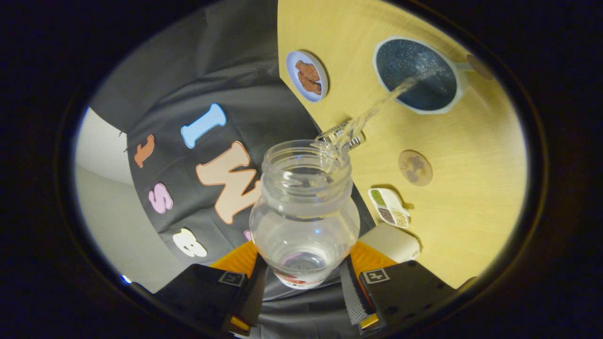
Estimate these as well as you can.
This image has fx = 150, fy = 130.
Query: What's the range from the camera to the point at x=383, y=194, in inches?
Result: 14.7 inches.
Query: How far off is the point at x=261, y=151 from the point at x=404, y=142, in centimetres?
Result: 60.1 centimetres.
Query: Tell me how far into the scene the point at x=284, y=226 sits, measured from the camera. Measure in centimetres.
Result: 8.1 centimetres.
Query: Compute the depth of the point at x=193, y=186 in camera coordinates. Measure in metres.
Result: 0.663 metres.
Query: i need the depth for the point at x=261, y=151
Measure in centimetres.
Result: 69.0 centimetres.
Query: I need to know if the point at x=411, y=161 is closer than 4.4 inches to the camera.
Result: Nope.
